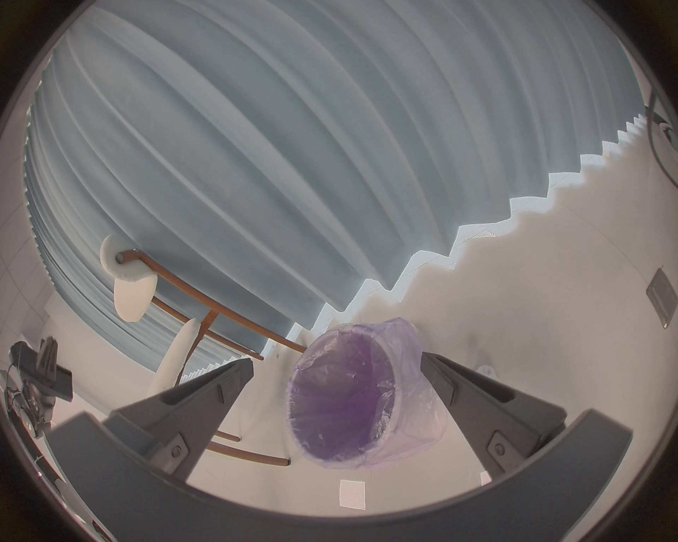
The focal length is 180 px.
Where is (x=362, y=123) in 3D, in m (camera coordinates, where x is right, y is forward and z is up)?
(0.051, 0.323, 0.314)

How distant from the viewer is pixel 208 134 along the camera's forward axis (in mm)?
327

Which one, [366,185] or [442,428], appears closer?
[442,428]

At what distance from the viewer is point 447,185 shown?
41.9cm

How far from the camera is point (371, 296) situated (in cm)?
65.8

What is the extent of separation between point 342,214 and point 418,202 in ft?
0.667

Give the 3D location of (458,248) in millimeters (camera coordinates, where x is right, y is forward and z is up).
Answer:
(394, 535, 75)

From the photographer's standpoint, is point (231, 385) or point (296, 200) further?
point (296, 200)

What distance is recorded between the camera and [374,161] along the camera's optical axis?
39.0 centimetres

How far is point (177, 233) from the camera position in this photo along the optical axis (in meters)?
0.443

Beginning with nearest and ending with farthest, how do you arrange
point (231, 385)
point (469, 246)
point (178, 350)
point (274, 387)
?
1. point (231, 385)
2. point (178, 350)
3. point (469, 246)
4. point (274, 387)

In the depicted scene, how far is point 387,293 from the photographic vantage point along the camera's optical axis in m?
0.622

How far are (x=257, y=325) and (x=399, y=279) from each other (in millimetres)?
515

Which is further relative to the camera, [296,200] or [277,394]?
[277,394]

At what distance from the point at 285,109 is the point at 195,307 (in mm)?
791

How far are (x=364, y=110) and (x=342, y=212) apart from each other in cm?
24.1

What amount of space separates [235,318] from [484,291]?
2.412 feet

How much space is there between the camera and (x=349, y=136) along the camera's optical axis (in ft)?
1.182

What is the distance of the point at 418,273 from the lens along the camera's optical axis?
1.913 ft

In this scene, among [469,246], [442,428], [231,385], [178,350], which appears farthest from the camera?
[469,246]

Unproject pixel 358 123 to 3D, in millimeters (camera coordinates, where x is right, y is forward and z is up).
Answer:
(43, 326, 316)

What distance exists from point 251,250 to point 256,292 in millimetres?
148

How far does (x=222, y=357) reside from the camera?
1.011 m
